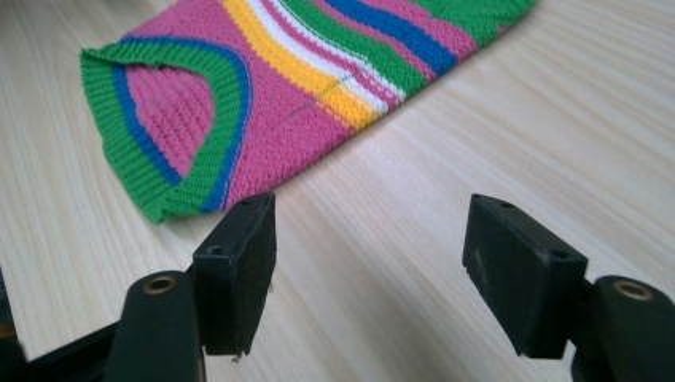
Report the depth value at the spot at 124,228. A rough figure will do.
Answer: 16 cm
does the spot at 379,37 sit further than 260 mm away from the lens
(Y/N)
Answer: N
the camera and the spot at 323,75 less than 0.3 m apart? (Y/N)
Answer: Y
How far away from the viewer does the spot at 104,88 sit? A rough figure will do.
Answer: 20 cm
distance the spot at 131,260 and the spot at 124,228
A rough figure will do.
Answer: 2 cm
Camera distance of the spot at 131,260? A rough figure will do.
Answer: 16 cm
